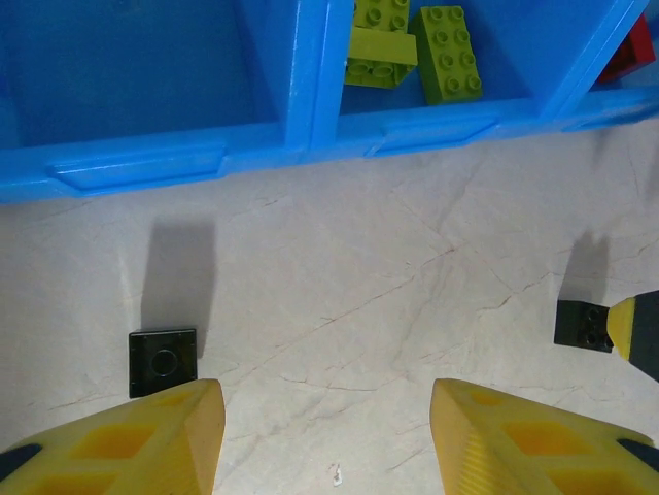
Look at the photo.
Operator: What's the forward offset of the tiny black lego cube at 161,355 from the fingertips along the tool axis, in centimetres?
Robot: Approx. 8.8 cm.
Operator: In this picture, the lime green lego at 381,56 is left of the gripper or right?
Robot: Right.
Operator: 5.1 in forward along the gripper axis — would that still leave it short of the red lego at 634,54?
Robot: yes
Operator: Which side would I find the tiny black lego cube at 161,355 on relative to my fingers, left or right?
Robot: Hmm, left.
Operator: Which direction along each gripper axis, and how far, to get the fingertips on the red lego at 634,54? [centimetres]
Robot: Go 22.9 cm right, 7.2 cm up and 26.0 cm forward.
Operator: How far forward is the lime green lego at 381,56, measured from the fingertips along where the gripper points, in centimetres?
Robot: Looks like 19.1 cm.
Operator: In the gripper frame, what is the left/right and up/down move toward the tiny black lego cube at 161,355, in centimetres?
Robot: You'd move 8.1 cm left and 6.2 cm down.
